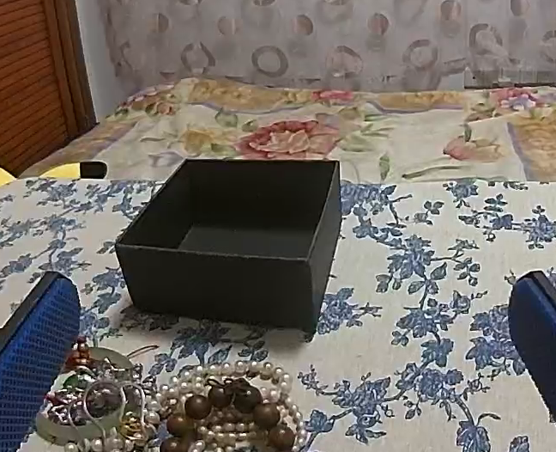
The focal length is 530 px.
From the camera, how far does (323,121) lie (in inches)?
54.44

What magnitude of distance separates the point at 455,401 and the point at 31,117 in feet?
4.32

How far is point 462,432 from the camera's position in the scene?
0.813 ft

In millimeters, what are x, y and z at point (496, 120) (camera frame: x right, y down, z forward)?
(565, -257, 1265)

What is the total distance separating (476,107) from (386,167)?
1.357 ft

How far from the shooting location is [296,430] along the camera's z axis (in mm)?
264

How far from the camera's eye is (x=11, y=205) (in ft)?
1.69

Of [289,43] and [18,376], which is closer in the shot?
[18,376]

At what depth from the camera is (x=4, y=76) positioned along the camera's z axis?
116.0cm

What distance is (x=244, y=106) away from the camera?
1507 millimetres

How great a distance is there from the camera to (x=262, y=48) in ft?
7.22

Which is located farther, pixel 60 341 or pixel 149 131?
pixel 149 131

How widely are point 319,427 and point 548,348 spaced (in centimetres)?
19.5

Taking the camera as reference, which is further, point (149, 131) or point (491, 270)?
point (149, 131)

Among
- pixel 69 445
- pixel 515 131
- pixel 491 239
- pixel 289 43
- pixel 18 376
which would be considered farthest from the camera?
pixel 289 43

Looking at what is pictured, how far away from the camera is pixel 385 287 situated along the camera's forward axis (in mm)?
356

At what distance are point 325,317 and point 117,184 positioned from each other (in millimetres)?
289

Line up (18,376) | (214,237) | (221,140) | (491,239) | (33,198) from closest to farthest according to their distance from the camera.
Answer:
(18,376)
(491,239)
(214,237)
(33,198)
(221,140)

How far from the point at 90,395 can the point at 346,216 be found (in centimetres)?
25.1

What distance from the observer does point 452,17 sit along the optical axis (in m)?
1.98

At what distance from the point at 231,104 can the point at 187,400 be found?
133.4 cm

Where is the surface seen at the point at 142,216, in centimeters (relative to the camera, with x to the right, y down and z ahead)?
(-9.4, -0.5, 36.2)

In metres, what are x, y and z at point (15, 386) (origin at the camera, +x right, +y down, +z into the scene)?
(-0.049, 0.032, 0.089)
